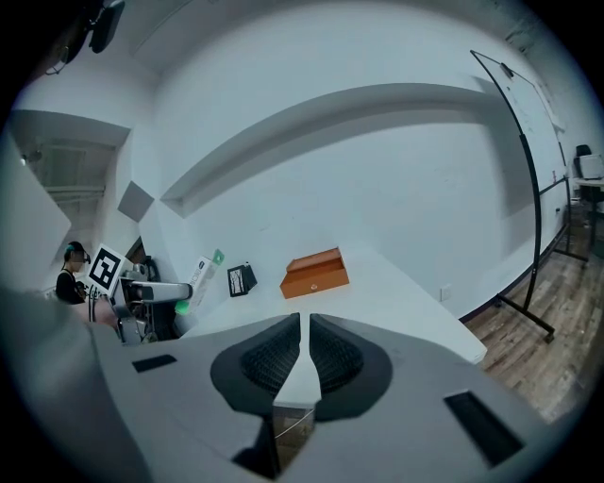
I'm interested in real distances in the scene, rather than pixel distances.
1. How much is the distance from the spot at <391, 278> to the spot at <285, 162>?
about 29.4 inches
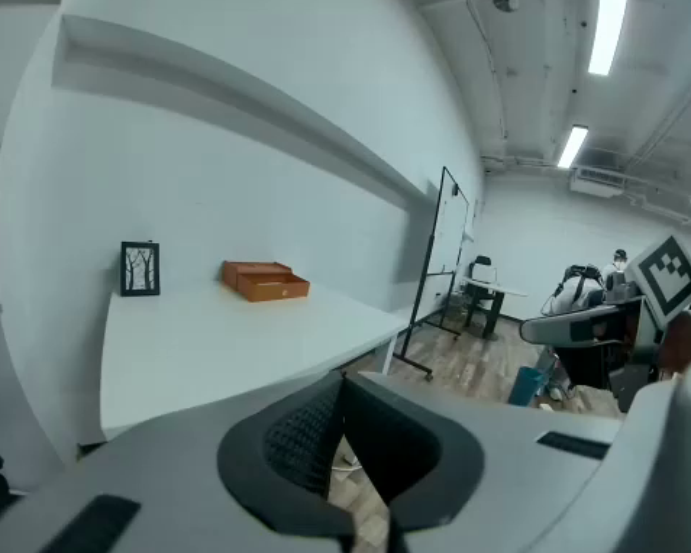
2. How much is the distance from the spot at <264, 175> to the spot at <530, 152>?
about 212.3 inches
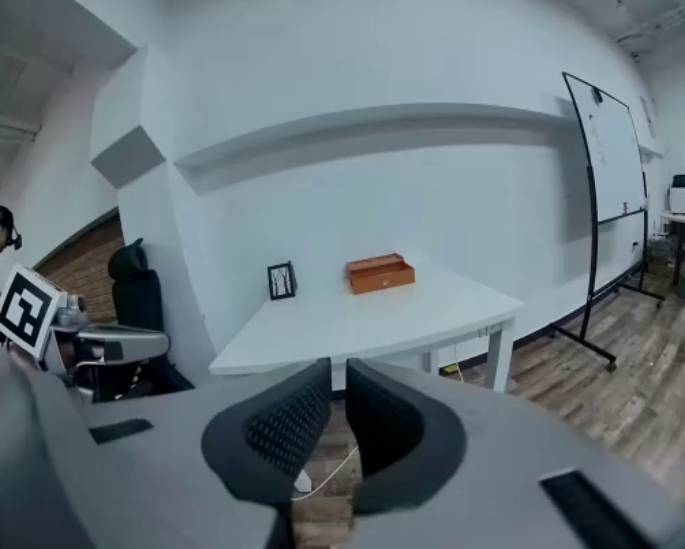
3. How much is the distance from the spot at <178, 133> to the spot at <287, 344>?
about 44.6 inches
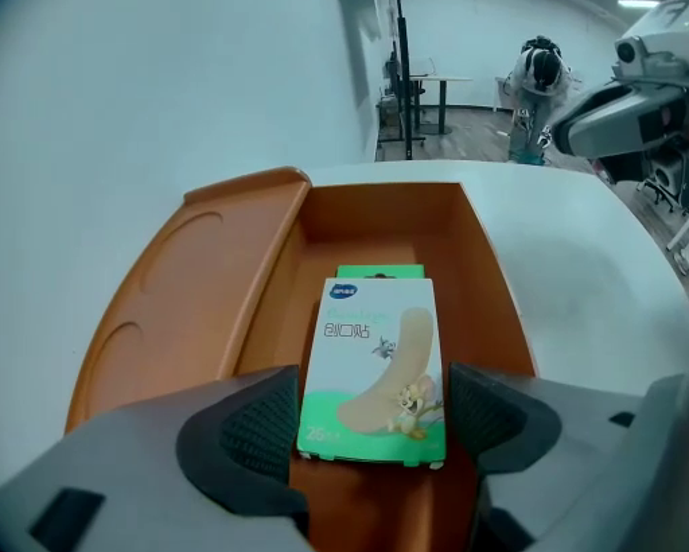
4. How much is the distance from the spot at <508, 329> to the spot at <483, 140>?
about 131.7 inches
